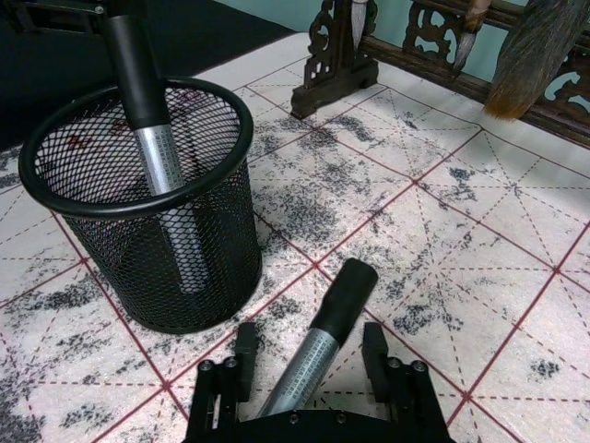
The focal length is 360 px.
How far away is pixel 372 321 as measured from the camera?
0.190 m

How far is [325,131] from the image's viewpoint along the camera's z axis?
0.300 metres

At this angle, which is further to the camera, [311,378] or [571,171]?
[571,171]

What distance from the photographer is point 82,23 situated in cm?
20.4

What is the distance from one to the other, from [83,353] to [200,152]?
0.119 metres

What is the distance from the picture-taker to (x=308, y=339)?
170 millimetres

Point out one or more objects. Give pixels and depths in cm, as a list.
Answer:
- marker (323, 323): 17.2 cm
- holder (56, 197): 11.8 cm

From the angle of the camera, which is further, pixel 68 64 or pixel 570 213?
pixel 68 64

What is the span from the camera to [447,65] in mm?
244

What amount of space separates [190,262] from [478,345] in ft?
0.479

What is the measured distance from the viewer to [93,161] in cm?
17.9

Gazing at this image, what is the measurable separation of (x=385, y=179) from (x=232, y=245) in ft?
0.466

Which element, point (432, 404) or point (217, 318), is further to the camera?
point (217, 318)

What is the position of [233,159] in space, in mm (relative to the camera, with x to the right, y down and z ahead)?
(-21, -23, 131)

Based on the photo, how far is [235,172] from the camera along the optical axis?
0.465 feet

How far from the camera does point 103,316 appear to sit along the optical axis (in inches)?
7.59

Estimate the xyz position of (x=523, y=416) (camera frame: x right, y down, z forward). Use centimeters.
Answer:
(10.2, 8.6, 15.9)
